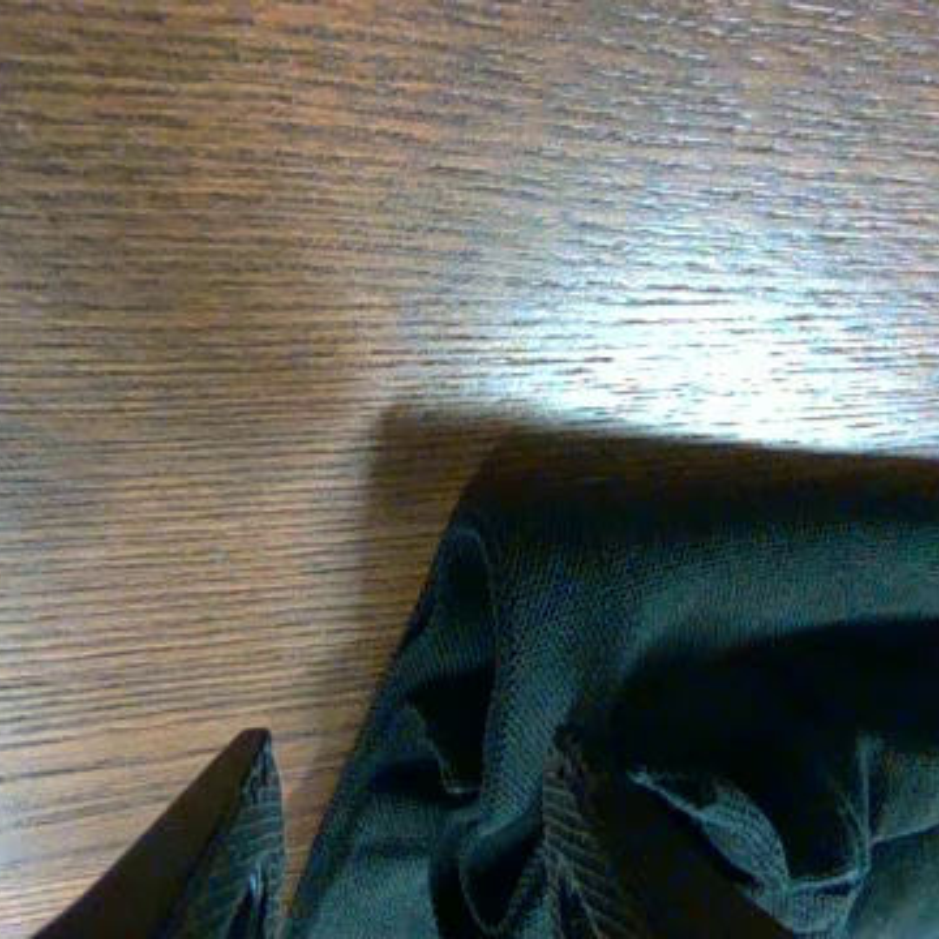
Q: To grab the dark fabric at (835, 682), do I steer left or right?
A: right
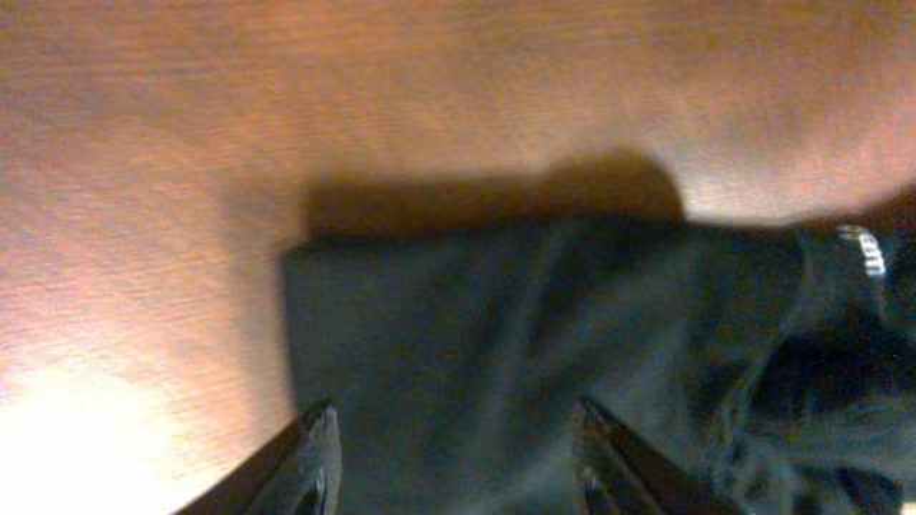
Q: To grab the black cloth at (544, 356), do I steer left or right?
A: right
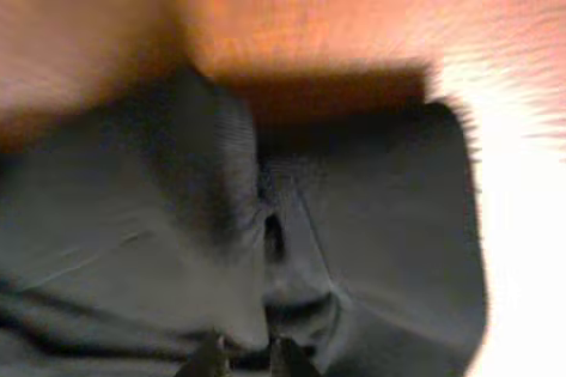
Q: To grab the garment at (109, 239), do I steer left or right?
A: left
